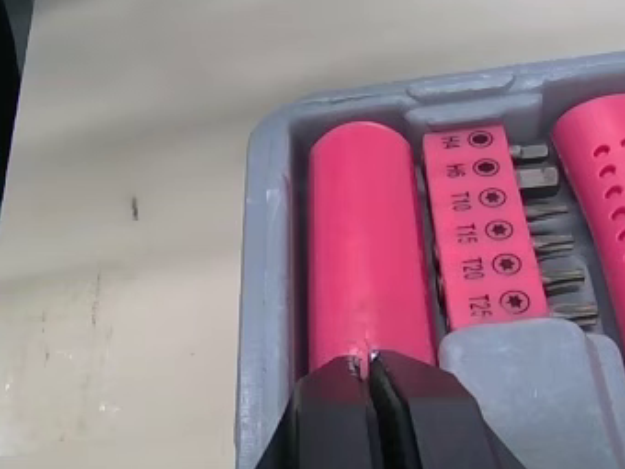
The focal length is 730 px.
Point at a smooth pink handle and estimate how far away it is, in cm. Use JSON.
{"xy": [368, 271], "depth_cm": 11.8}
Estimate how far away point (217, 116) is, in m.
0.168
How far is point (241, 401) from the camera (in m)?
0.110
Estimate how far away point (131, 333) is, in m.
0.139
